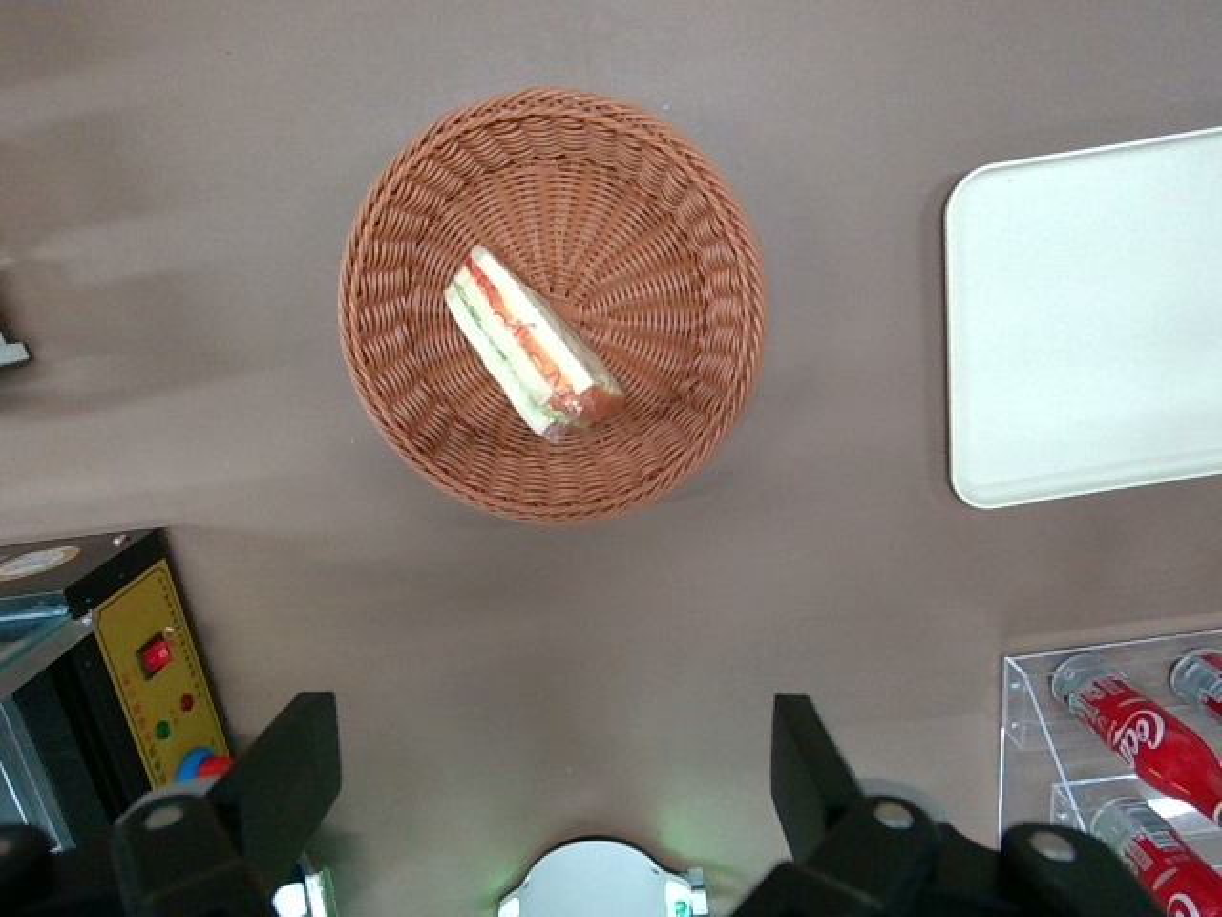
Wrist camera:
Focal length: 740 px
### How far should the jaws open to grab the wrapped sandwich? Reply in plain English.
Measured across, the wrapped sandwich comes to 55 mm.

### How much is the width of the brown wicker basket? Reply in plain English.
The brown wicker basket has a width of 289 mm.

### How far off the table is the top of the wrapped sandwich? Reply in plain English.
The top of the wrapped sandwich is 129 mm above the table.

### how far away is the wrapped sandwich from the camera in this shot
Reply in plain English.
The camera is separated from the wrapped sandwich by 456 mm.

